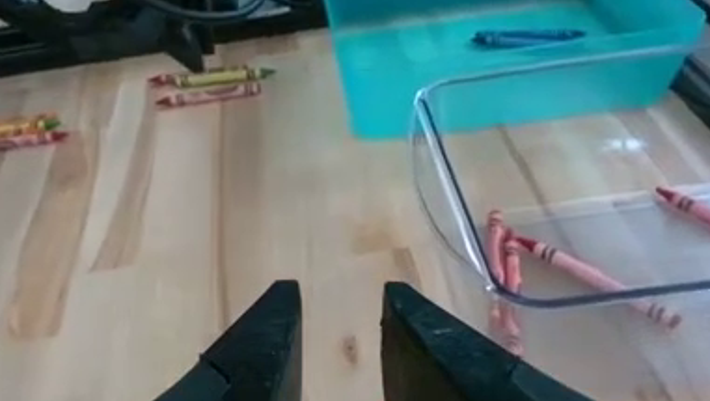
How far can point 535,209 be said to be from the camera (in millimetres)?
404

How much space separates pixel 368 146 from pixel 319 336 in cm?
17.1

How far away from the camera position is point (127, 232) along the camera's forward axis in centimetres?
40.7

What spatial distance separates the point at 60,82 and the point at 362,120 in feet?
1.014

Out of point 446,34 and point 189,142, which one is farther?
point 446,34

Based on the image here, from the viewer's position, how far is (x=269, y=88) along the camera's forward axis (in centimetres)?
52.6

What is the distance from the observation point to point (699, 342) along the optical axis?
328 millimetres

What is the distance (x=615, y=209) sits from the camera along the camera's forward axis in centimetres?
40.0

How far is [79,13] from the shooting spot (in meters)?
0.578

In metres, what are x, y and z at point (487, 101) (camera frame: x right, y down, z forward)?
(0.096, -0.072, 0.457)

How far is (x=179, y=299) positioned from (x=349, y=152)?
171mm

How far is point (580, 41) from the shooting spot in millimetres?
430

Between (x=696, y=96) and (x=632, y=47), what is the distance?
0.078 meters

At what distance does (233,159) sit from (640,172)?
285mm

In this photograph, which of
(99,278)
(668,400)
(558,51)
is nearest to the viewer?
(668,400)

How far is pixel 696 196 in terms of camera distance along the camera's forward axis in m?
0.403

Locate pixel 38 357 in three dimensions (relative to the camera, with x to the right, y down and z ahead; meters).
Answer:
(-0.185, 0.092, 0.333)

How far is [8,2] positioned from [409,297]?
1.910ft

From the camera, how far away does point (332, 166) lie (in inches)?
17.56

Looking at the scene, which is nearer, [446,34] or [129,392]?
[129,392]

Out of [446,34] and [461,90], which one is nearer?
[461,90]

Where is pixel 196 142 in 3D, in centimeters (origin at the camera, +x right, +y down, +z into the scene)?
(-12.7, -4.6, 47.6)

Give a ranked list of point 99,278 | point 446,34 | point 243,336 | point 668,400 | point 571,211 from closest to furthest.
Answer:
point 243,336 < point 668,400 < point 99,278 < point 571,211 < point 446,34
